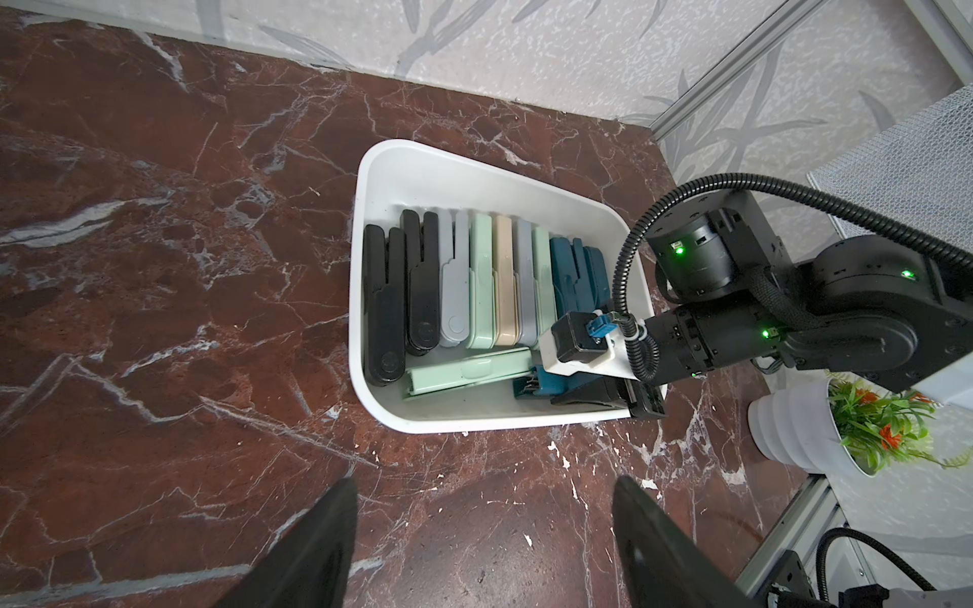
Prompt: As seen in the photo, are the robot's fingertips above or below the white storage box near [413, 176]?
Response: below

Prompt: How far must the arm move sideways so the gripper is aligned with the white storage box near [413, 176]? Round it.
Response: left 3 in

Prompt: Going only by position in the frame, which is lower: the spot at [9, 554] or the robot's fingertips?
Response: the spot at [9, 554]

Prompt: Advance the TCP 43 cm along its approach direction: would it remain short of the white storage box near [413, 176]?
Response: no

